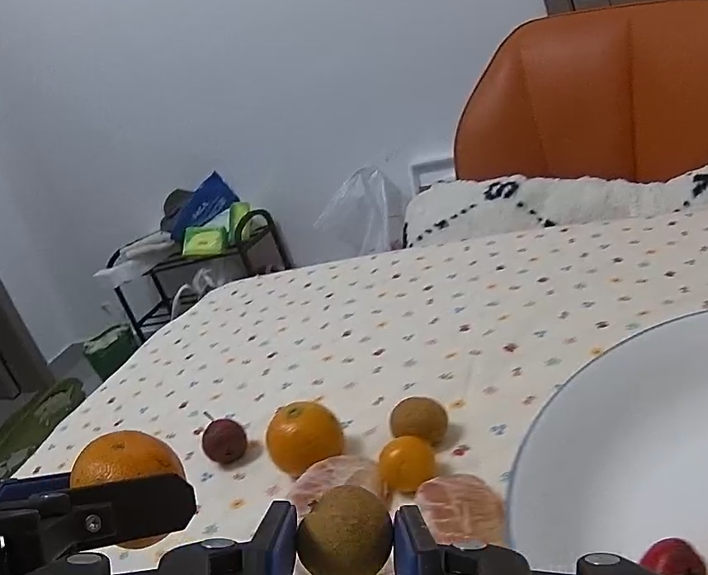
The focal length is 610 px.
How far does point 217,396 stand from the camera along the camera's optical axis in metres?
0.412

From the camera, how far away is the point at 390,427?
293mm

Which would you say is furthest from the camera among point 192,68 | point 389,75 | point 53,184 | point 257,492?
point 53,184

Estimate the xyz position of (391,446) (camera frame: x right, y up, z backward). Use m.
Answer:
(0.017, -0.070, -0.266)

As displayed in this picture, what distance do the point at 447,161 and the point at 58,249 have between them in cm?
174.7

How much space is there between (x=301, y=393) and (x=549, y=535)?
22.0 centimetres

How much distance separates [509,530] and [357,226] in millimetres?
1528

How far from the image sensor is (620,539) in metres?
0.193

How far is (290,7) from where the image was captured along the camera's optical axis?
1697mm

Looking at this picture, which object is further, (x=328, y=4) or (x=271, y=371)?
(x=328, y=4)

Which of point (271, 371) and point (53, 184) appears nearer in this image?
point (271, 371)

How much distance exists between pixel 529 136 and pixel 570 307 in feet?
1.668

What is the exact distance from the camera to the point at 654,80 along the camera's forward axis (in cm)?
68.4

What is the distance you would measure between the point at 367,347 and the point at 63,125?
222.5 centimetres

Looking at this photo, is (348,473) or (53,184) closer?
(348,473)

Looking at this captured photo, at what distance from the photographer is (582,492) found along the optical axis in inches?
8.02

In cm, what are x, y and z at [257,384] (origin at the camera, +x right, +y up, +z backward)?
(-6.5, -6.5, -41.1)

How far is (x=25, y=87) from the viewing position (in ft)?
7.073

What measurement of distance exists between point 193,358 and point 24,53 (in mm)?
2231

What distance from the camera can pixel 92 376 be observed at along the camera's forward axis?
2.521m

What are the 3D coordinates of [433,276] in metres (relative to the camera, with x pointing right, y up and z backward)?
(0.062, 0.009, -0.478)

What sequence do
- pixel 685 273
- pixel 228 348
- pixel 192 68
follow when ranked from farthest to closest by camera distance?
pixel 192 68 → pixel 228 348 → pixel 685 273

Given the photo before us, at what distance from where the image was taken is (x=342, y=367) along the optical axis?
0.392 metres
